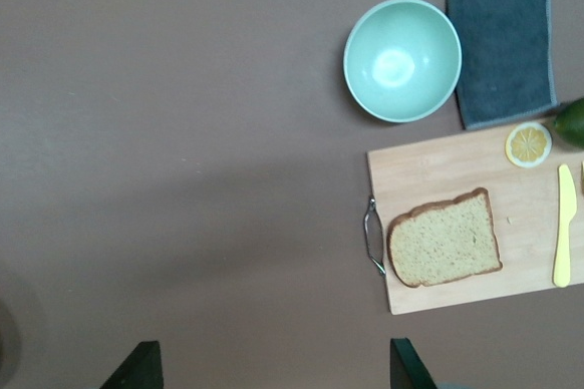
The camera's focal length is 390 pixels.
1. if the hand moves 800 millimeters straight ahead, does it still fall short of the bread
nope
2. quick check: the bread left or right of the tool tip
right
